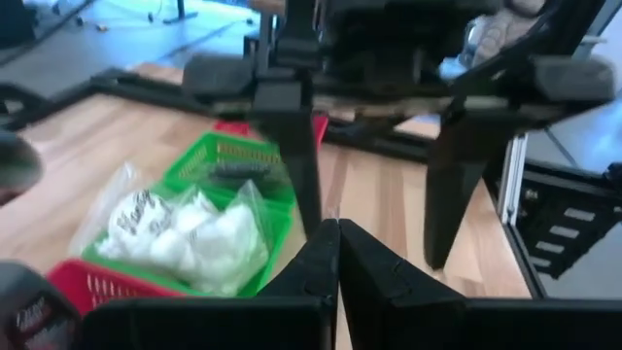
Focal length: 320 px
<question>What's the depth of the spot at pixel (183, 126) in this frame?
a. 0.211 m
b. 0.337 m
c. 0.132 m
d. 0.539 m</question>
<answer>d</answer>
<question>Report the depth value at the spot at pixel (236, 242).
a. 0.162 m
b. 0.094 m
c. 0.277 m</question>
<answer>c</answer>
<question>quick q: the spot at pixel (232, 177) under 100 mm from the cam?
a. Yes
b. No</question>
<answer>b</answer>
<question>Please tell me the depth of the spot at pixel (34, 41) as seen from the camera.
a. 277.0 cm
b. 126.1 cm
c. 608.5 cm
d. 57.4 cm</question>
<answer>a</answer>
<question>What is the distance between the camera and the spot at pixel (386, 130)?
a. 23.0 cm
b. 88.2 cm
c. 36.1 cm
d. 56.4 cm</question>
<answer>d</answer>
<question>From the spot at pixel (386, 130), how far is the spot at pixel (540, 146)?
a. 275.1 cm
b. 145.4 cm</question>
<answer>a</answer>
